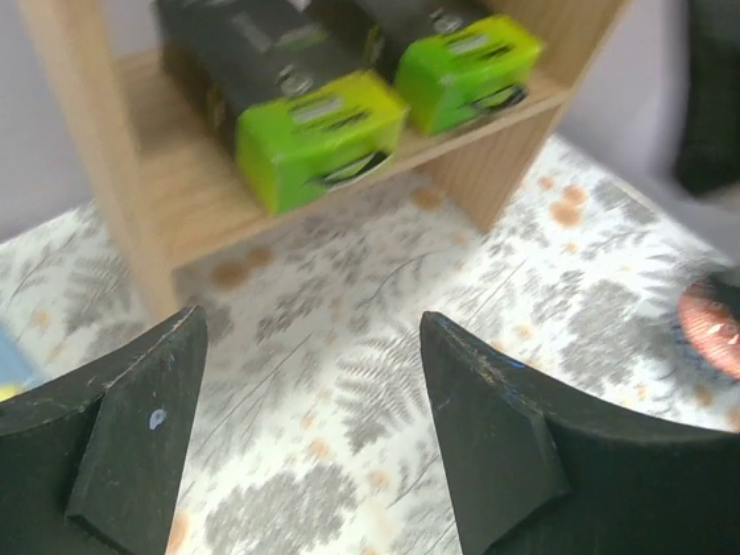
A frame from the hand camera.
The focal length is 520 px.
[INFO] fingertips → the green pack @ column 308, row 121: 0.198 metres
[INFO] the shelf board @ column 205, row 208 depth along approach from the fingertips: 0.159 metres
[INFO] sideways alignment to the shelf board: Left: 0.072 metres
